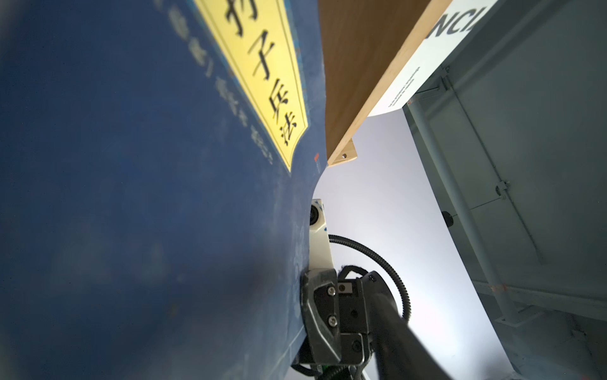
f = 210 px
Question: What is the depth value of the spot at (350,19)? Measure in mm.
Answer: 168

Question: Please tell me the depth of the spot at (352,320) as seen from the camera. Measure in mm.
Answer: 194

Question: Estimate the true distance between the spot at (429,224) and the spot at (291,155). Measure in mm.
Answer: 862

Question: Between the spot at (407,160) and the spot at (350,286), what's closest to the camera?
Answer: spot at (350,286)

